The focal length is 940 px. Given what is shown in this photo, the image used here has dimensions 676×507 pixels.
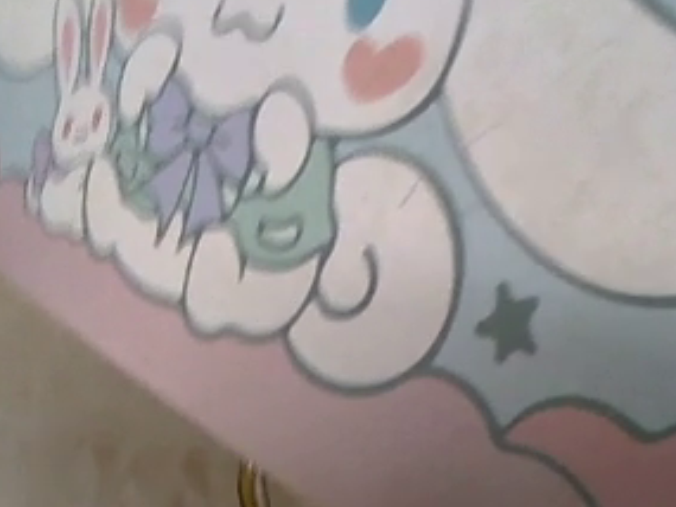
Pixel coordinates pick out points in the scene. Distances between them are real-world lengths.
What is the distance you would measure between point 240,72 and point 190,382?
0.107 ft

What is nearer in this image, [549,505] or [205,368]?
[549,505]

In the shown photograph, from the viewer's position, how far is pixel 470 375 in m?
0.07

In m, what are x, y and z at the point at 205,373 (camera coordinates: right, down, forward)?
(-0.013, 0.012, 0.094)

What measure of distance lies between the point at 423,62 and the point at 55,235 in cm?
6.0

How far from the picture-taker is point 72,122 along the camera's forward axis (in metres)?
0.12

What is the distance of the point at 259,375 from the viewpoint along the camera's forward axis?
0.09 metres

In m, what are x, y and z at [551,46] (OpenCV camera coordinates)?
(0.016, -0.015, 0.071)

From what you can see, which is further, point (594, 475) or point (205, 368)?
point (205, 368)

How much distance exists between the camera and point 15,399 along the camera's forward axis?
269mm

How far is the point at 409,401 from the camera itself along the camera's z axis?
0.242ft

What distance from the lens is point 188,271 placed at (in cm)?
9.9

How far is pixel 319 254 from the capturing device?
85 mm

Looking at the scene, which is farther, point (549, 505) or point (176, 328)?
point (176, 328)

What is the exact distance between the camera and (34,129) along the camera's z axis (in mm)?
130

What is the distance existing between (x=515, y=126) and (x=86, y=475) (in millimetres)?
195

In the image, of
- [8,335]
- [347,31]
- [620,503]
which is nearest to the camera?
[620,503]

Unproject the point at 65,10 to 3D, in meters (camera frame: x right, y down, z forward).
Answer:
(-0.036, -0.032, 0.130)

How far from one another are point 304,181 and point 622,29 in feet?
0.11

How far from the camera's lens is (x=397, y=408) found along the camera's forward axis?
75 mm

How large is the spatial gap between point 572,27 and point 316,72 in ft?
0.10

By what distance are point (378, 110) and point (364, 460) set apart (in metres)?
0.03

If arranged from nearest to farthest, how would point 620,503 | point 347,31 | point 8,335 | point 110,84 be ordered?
point 620,503
point 347,31
point 110,84
point 8,335
